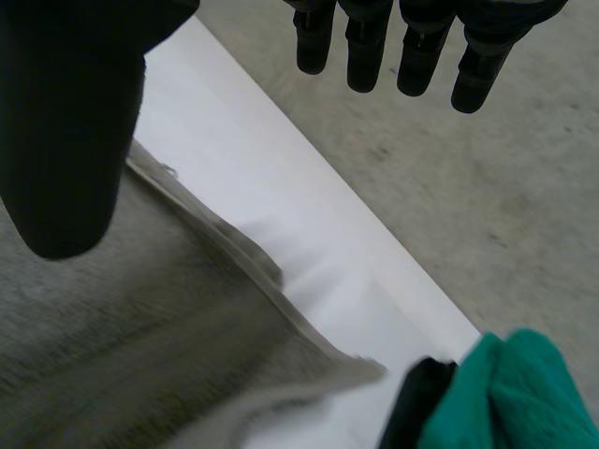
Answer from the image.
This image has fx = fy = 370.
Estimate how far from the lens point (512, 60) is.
438 millimeters
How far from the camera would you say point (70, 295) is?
158 millimeters
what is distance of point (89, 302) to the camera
161 millimeters
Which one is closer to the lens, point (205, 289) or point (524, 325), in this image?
point (205, 289)
